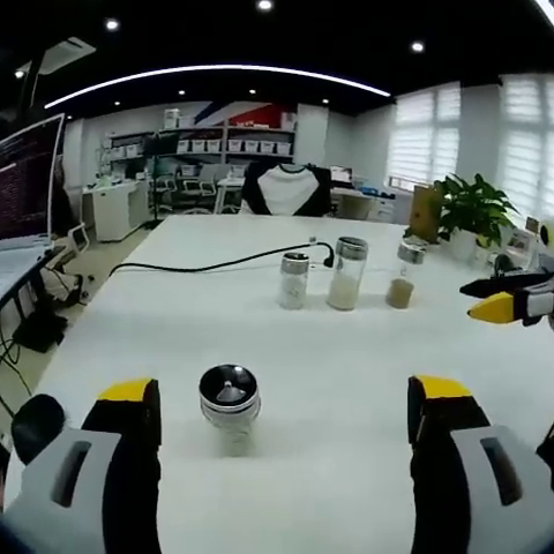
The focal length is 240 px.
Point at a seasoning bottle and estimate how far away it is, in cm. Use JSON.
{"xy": [351, 251], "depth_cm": 38.6}
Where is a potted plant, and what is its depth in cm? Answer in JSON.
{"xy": [474, 207], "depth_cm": 69.1}
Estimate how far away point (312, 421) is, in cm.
22.3
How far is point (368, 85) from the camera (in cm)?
299.6
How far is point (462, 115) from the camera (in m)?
1.93
